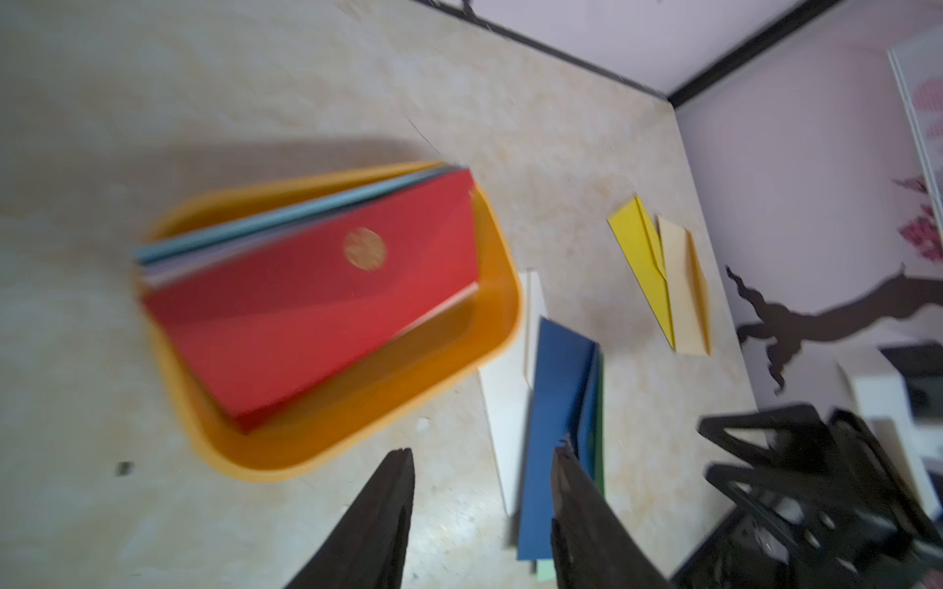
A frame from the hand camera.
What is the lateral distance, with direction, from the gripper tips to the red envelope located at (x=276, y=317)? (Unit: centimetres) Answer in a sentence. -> The lateral move that lines the hand up with the red envelope located at (x=276, y=317) is 11.7cm left.
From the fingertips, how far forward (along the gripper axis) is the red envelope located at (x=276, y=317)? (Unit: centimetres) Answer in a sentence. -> The axial distance from the jaws to the red envelope located at (x=276, y=317) is 10.2cm.
